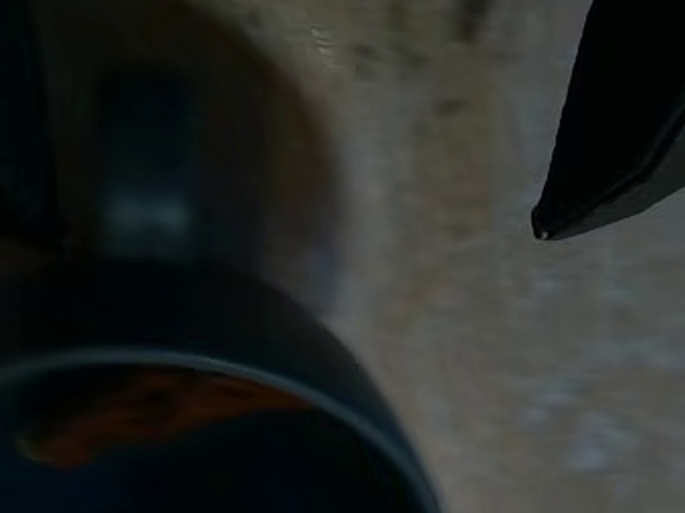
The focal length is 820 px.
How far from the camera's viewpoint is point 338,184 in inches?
6.06

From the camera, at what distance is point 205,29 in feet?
0.442

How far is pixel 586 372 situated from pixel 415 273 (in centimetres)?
5.0

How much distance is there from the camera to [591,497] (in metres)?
0.212

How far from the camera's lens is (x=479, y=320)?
177 mm

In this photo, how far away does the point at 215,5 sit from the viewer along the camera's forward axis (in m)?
0.133

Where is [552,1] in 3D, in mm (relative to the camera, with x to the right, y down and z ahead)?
(34, -42, 144)

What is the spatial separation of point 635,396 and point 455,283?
5.7 centimetres

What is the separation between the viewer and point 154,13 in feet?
0.431

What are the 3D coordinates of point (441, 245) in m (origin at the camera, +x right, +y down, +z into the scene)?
(0.019, -0.002, 0.165)

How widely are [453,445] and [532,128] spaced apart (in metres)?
0.078

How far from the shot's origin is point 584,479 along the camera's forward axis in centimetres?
20.8

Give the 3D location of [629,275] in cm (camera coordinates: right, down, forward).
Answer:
(5.8, 0.4, 17.8)

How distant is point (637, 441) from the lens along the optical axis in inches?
8.00

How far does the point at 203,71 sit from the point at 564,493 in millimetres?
139

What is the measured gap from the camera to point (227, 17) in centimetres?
13.5

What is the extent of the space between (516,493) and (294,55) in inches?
4.90

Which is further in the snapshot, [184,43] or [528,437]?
[528,437]

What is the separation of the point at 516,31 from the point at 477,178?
0.027 metres
